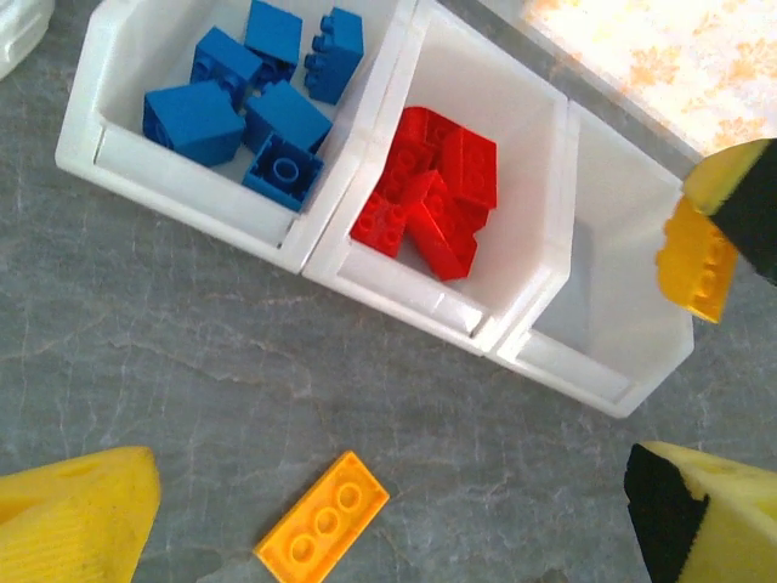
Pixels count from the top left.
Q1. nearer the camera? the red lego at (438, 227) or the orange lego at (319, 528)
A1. the orange lego

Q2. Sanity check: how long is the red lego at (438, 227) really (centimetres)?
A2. 6.7 cm

